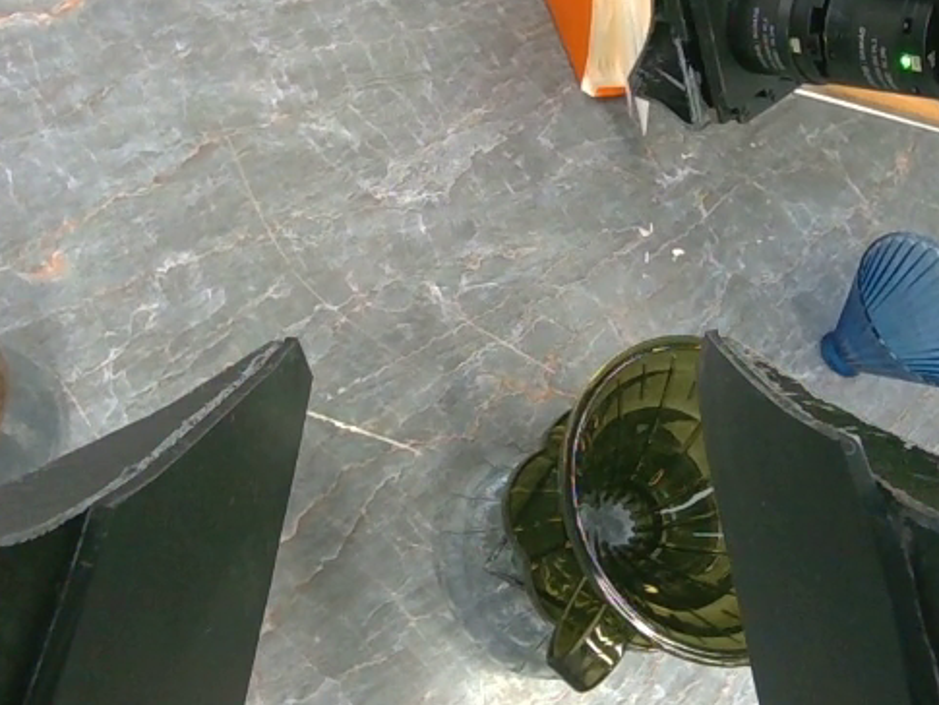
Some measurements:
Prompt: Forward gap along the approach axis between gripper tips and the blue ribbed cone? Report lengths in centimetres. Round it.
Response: 20 cm

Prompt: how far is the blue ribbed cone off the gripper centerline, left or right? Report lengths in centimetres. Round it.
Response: 24 cm to the right

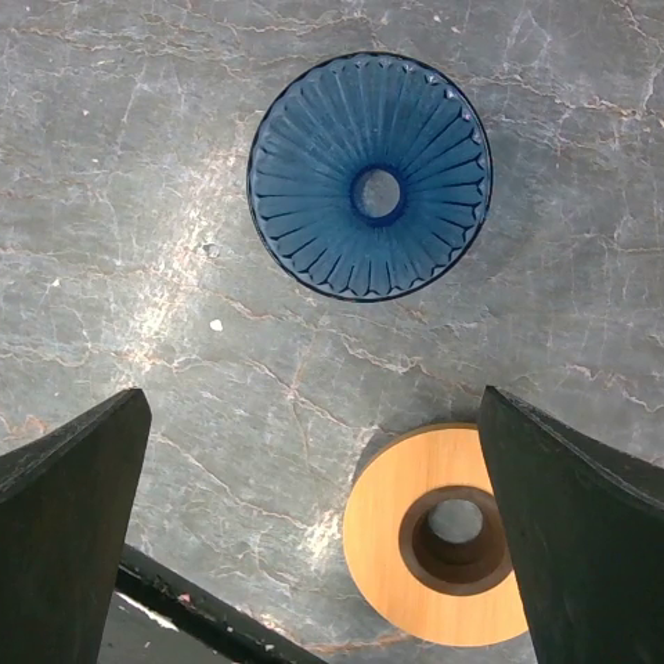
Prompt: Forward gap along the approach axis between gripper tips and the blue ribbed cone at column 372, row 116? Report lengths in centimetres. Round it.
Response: 16 cm

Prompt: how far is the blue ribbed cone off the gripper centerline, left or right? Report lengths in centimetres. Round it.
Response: 3 cm to the right

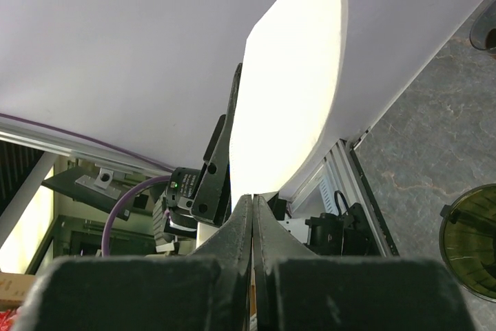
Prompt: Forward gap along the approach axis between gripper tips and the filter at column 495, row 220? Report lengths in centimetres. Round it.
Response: 7 cm

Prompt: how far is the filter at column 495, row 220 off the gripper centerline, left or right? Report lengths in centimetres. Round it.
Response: 25 cm to the right

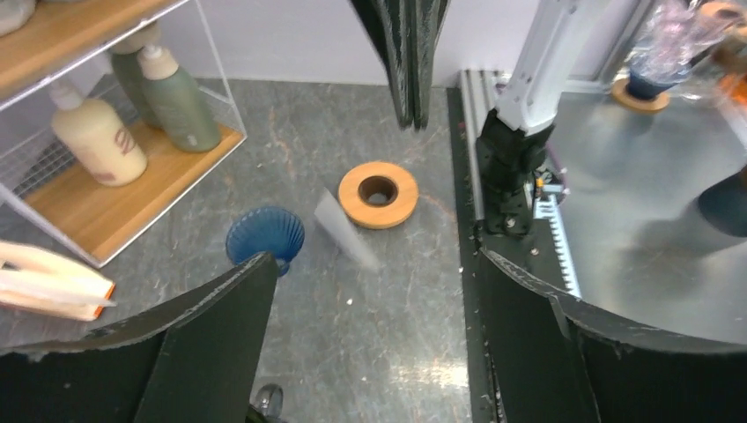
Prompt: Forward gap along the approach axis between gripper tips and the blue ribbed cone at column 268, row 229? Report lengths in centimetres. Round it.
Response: 22 cm

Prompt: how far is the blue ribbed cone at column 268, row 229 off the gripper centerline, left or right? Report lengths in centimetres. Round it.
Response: 14 cm to the left

